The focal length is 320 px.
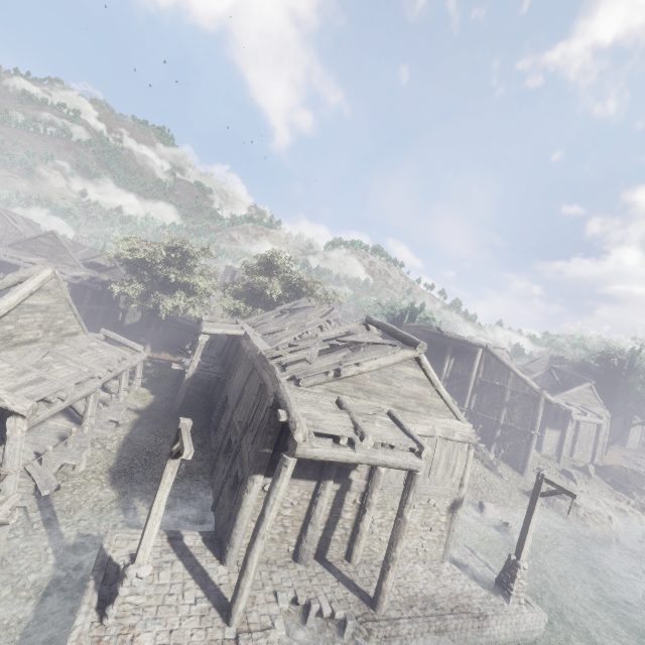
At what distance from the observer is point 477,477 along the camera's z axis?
23.5 m

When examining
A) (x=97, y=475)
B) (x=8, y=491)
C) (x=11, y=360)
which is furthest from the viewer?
(x=97, y=475)

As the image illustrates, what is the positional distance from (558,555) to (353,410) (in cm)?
1697

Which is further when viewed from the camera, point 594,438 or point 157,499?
point 594,438

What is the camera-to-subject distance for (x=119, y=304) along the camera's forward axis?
4066cm

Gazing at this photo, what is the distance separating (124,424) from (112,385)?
11.7ft

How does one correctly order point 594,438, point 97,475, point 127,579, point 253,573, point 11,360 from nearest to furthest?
point 127,579, point 253,573, point 11,360, point 97,475, point 594,438

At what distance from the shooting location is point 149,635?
7.50 meters

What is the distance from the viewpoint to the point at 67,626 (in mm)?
8422

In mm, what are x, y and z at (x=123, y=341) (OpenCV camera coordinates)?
(-11919, 1117, 19312)

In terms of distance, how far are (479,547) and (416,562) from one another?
5.53 metres

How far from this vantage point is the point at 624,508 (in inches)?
1011

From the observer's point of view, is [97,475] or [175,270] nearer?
[97,475]

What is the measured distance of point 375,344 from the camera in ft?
42.5

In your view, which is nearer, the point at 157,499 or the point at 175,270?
the point at 157,499

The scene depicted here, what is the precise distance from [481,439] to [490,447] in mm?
875

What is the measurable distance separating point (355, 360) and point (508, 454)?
22.2 metres

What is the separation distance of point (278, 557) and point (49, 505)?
335 inches

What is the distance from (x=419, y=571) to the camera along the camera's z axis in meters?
12.8

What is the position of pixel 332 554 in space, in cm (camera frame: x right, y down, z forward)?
(36, 864, 1199)

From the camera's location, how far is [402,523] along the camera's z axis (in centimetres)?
1026

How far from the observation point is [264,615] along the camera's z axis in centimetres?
890

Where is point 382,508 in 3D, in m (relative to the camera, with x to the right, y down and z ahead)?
(2.36, 7.32, 12.70)
